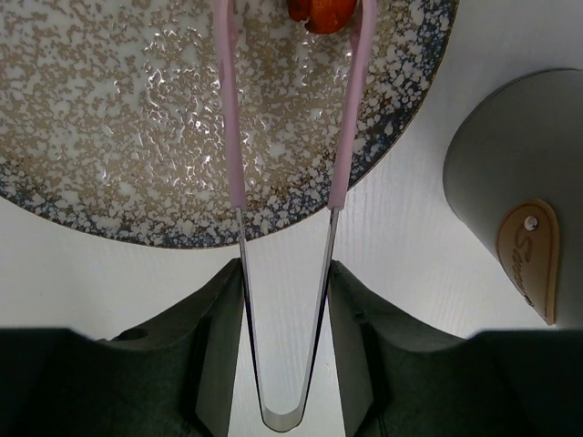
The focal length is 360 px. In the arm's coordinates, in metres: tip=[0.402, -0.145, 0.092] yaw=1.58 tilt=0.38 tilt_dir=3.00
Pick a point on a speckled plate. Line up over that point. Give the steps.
Speckled plate: pixel (112, 118)
Going straight down, the gripper lands at: (283, 202)
Offset right in the picture ≈ -0.090 m
Offset up in the picture ≈ 0.047 m
Picture right, in the arm's axes = (cos(yaw), sin(yaw)) = (cos(1.58), sin(1.58)) = (-0.009, 1.000)
Picture up, in the arm's axes = (-sin(yaw), cos(yaw)) = (-1.000, -0.009)
Move = offset right · picture right + offset up · picture up = -0.090 · (-0.009, 1.000) + 0.047 · (-1.000, -0.009) = (-0.046, -0.090) m
Target = tip + move = (0.402, -0.145) + (-0.046, -0.090) = (0.356, -0.235) m
Length of the move = √((-0.046)² + (-0.090)²) = 0.101 m
Lined up already (within 0.02 m)? 0.101 ≥ 0.02, so no
